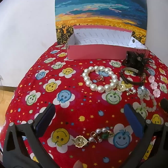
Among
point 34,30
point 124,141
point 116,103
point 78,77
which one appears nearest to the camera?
point 124,141

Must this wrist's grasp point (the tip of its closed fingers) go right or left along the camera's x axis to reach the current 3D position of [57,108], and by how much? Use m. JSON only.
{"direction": "left", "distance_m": 0.053}

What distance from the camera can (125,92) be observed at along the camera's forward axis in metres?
0.14

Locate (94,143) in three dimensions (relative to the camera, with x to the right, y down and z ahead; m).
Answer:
(0.012, 0.080, 0.084)

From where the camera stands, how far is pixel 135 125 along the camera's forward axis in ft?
0.21

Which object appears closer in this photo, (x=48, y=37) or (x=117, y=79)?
(x=117, y=79)

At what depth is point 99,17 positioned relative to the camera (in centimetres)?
26.9

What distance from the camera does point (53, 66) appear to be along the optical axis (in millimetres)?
208

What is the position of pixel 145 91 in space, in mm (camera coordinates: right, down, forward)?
(126, 17, 127)

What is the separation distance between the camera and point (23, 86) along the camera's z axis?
0.537 ft

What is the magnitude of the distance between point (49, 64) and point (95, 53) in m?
0.14

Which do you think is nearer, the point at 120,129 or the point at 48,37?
the point at 120,129

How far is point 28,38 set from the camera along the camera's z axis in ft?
1.22

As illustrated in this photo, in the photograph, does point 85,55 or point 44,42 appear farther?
point 44,42

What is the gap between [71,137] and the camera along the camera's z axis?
9.2 centimetres

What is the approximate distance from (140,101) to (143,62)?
107 millimetres

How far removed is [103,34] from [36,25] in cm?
40.4

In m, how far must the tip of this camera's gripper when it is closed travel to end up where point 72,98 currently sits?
0.03

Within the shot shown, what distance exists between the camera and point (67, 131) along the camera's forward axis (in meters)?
0.10

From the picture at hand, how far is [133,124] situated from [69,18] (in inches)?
17.02

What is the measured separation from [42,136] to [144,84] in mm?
231

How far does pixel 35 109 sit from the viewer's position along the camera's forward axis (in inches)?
4.81

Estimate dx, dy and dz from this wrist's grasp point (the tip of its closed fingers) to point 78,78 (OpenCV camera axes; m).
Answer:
(-0.018, -0.044, 0.043)

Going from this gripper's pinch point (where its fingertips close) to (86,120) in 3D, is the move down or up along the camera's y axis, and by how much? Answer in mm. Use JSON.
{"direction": "down", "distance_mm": 22}

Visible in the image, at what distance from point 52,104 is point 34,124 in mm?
46

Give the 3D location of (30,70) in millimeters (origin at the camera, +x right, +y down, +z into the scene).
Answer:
(-168, -39, 205)

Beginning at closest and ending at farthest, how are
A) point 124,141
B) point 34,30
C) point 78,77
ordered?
point 124,141 → point 78,77 → point 34,30
